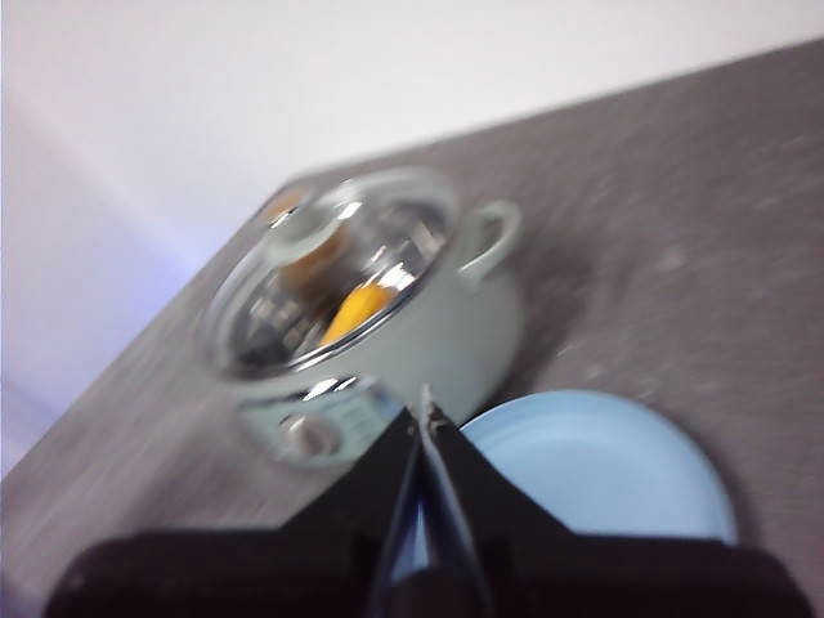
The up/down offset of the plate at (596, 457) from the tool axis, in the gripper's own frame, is 15cm down.
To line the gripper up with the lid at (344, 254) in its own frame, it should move 7cm left and 8cm down.
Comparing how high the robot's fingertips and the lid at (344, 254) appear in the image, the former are lower.
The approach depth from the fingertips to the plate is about 19cm.
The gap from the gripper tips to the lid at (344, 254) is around 43cm.
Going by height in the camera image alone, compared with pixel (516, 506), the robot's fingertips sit higher.
